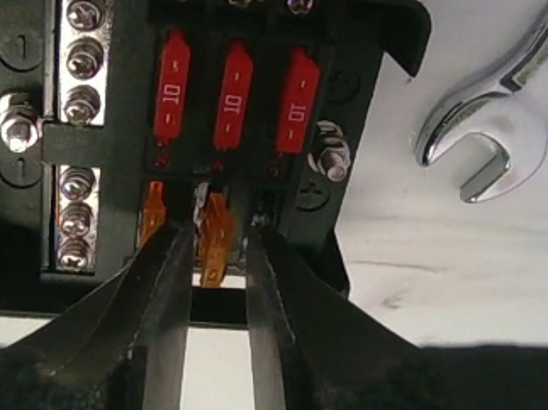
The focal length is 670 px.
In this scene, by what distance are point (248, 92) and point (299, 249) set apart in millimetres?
46

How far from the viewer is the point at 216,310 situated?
165 millimetres

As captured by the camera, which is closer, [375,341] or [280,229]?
[375,341]

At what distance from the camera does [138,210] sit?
5.86 inches

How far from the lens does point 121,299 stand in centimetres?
9.6

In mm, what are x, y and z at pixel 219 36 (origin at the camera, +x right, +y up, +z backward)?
(-11, 33, -128)

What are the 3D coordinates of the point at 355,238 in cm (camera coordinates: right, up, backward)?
(2.3, -0.9, -19.7)

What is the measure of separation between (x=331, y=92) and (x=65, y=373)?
0.312ft

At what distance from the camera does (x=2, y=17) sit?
0.424 ft

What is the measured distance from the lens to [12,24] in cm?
13.0

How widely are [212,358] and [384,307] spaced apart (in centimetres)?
5.7

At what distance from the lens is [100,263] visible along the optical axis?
15.5cm

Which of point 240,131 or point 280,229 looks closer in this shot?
point 240,131

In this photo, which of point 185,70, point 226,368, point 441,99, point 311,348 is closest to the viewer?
point 311,348

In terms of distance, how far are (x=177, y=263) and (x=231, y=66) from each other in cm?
3.9

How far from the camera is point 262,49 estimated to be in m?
0.131

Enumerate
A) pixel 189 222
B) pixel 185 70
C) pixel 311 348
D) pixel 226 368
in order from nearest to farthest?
pixel 311 348
pixel 185 70
pixel 189 222
pixel 226 368

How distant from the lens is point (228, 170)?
145mm

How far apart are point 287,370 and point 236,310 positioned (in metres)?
0.081

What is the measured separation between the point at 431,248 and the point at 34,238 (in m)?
0.114

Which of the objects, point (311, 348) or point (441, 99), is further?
point (441, 99)

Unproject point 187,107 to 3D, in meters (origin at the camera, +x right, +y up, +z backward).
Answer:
(-0.018, 0.020, -0.135)

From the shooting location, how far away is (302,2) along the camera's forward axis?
0.434 feet
